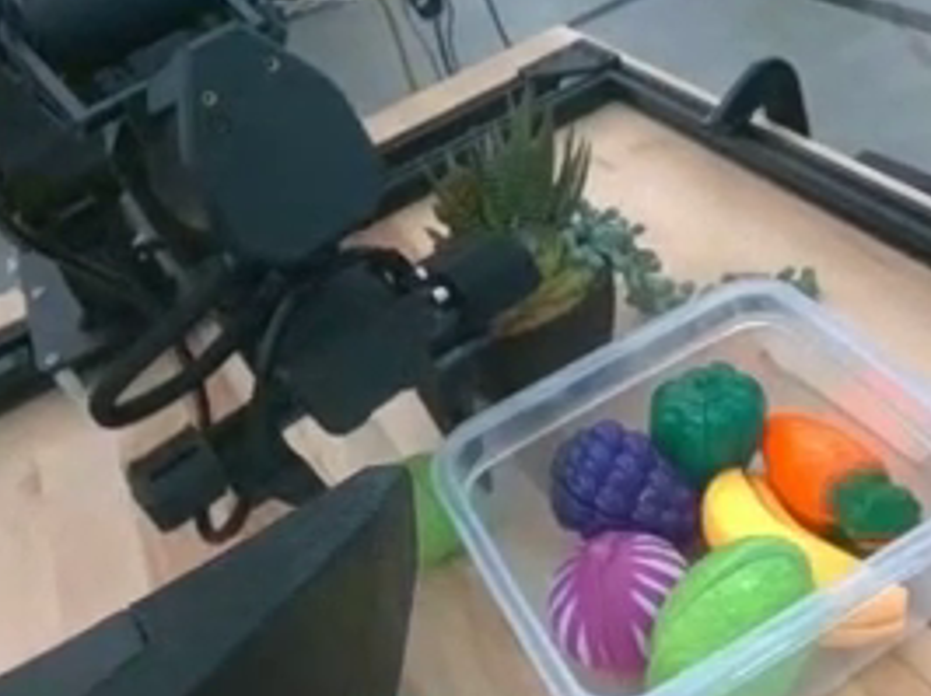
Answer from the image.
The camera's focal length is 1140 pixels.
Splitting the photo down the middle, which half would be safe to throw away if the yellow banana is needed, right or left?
Left.
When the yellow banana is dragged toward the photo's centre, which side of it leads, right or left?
Left.
